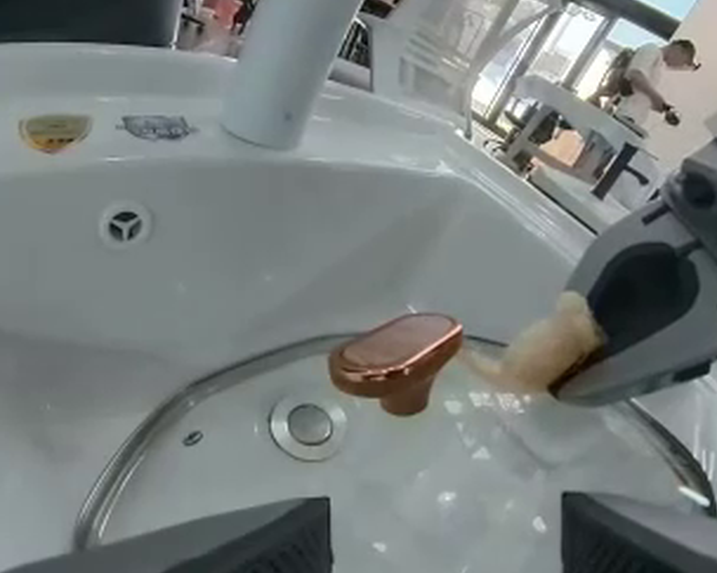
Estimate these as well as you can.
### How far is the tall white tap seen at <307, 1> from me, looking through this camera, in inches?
I'd estimate 6.5 inches.

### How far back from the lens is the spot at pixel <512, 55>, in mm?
It's about 4247 millimetres away.

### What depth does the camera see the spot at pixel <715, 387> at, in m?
The spot at pixel <715, 387> sits about 0.185 metres away.

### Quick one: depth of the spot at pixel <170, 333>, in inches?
I'd estimate 9.1 inches.

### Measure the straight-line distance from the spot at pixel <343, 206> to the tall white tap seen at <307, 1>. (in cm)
~13.9 centimetres

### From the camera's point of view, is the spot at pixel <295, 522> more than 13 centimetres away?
nope

